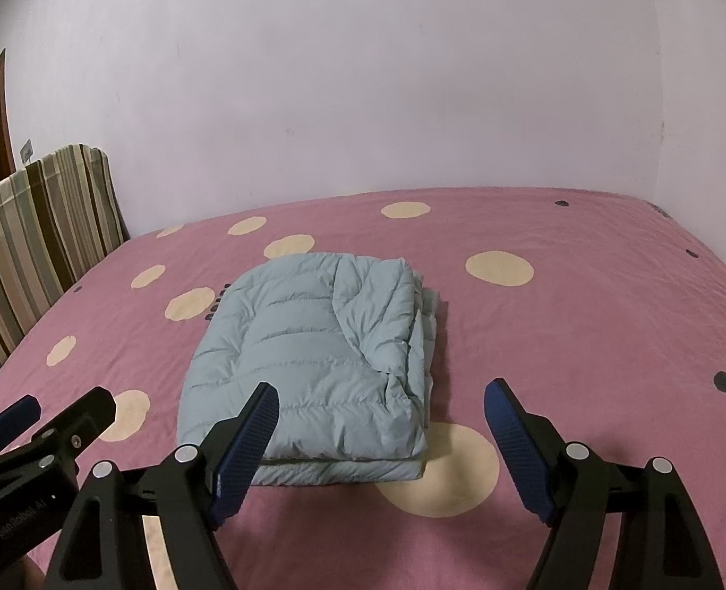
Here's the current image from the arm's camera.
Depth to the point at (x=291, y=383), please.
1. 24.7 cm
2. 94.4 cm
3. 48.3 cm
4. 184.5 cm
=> 1
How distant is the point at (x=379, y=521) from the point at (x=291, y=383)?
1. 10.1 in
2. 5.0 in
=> 2
